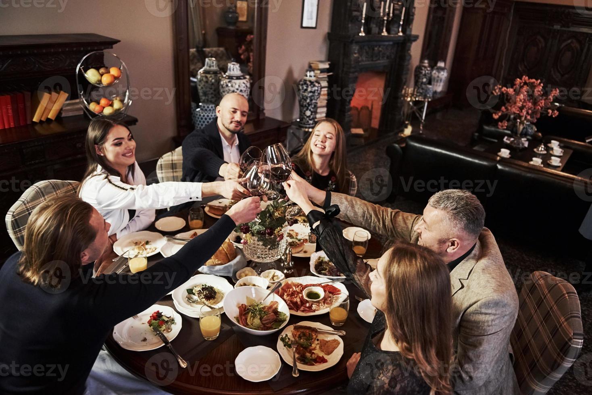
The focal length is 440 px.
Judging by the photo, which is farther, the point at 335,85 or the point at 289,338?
the point at 335,85

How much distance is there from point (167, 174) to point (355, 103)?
4480 millimetres

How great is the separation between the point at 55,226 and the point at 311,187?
1.15 m

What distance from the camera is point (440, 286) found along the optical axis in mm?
1229

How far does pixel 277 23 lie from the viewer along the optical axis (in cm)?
469

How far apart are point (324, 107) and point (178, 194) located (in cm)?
372

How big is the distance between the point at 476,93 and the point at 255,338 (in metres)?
8.84

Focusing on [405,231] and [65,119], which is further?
[65,119]

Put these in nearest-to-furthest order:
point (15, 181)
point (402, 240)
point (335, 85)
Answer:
point (402, 240) → point (15, 181) → point (335, 85)

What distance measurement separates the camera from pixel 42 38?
9.60ft

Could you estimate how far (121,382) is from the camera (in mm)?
1517

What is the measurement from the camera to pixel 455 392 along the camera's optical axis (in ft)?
4.86

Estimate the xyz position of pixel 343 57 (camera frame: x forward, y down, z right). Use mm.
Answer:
(5477, -1754, 596)

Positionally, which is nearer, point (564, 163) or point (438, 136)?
point (564, 163)

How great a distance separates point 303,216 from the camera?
231 cm

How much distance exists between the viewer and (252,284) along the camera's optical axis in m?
1.77

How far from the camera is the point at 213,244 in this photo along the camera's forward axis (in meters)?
1.56

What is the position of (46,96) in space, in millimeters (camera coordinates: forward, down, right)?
(3021, -693, -1714)

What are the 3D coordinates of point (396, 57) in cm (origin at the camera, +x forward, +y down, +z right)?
(653, -209, 149)

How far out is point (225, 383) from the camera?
135cm

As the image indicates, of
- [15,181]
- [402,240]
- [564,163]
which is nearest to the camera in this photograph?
[402,240]

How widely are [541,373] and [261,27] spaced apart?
3.93 metres

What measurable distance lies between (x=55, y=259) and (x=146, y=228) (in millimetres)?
1080
